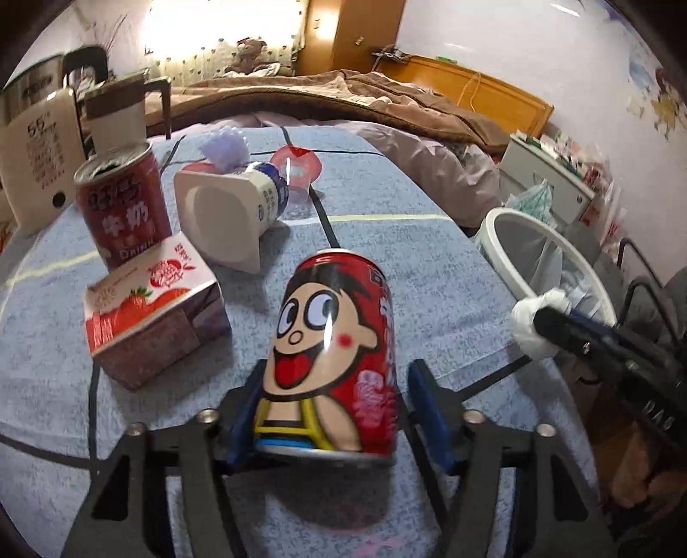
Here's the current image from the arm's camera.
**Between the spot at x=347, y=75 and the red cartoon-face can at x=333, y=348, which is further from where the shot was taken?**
the spot at x=347, y=75

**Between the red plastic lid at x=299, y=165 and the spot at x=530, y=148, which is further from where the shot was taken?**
the spot at x=530, y=148

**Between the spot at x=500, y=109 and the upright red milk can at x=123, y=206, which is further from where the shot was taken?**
the spot at x=500, y=109

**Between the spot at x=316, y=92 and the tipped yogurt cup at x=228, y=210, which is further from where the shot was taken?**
the spot at x=316, y=92

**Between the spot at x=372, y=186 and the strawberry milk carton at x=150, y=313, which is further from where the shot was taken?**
the spot at x=372, y=186

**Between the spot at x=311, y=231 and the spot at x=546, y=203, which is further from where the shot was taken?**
the spot at x=546, y=203

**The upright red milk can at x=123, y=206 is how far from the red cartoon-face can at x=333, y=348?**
about 4.5 inches

